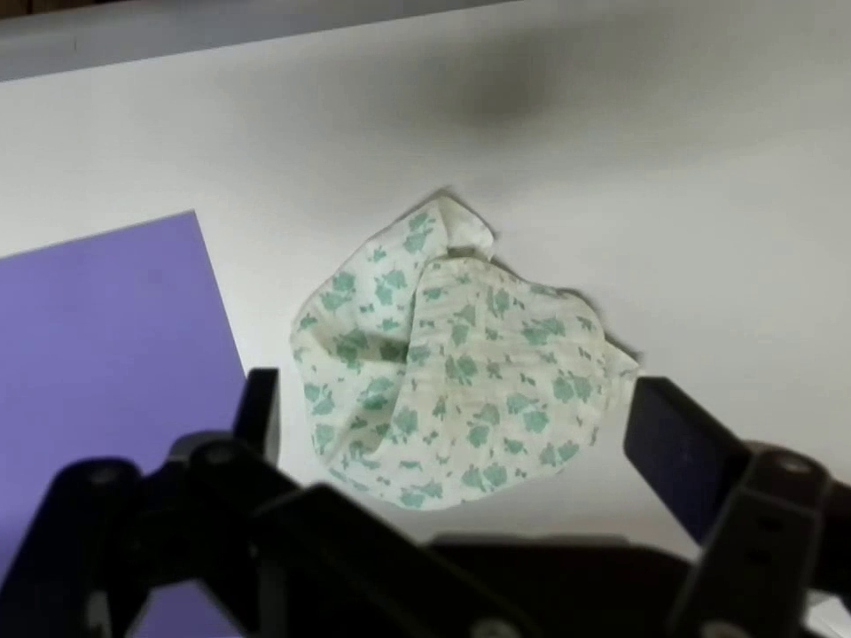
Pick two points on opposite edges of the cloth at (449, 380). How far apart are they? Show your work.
Actual span: about 17.2 cm
Edges: (338, 269), (544, 475)
Span in the image = sqrt((544 - 338)^2 + (475 - 269)^2) = 291 px
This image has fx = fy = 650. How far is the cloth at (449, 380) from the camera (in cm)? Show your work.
Depth = focal length * actual span / span in the image = 650 * 17.2 / 291 = 38.4 cm
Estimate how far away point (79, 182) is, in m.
0.374
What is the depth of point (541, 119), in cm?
39.7
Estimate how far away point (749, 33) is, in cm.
40.3
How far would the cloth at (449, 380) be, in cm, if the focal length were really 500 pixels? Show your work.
Depth = focal length * actual span / span in the image = 500 * 17.2 / 291 = 29.6 cm
